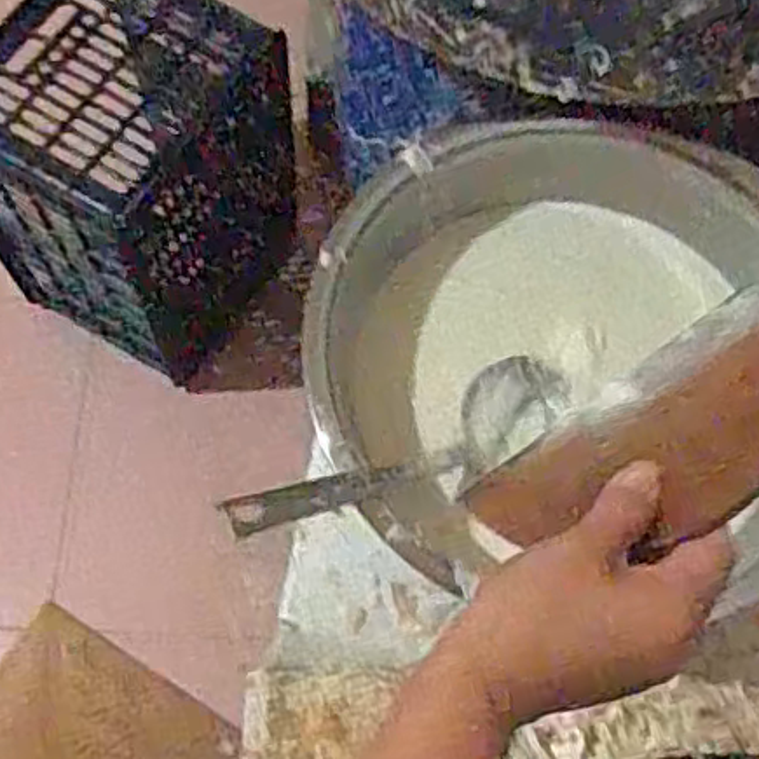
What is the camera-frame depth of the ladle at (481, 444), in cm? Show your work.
Edge pixels: (237, 538), (560, 374)
True span across the line of sight ≈ 26.5 cm
Span in pixels = √((560 - 237)² + (538 - 374)²) = 362 px
Focal length ≈ 980 px
Distance = focal length · true span / span in pixels = 980 · 26.5 / 362 = 71.7 cm
